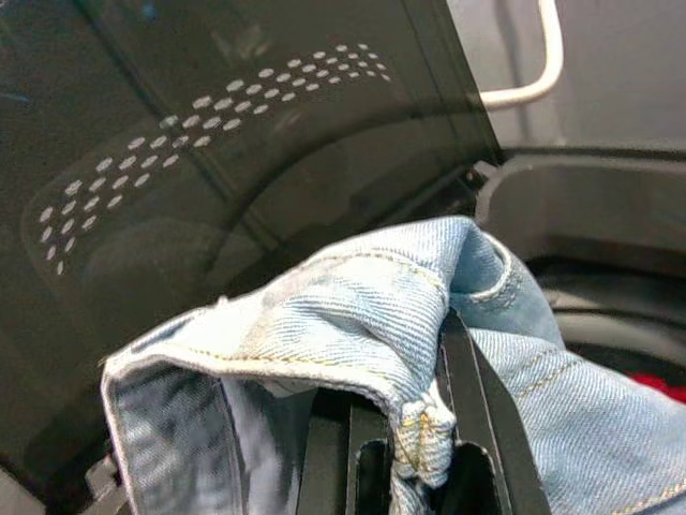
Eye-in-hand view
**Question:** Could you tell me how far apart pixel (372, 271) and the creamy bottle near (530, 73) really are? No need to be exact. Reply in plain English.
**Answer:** There isn't a creamy bottle in this view.

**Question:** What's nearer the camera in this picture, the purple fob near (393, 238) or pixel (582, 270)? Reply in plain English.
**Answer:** I can't tell, because I don't see any purple fob.

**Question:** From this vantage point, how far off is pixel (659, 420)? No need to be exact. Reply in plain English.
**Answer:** Measured from the camera, pixel (659, 420) is 0.09 m away.

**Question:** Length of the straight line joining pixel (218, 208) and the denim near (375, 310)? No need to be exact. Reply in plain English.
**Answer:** From pixel (218, 208) to the denim near (375, 310) it is 0.24 m.

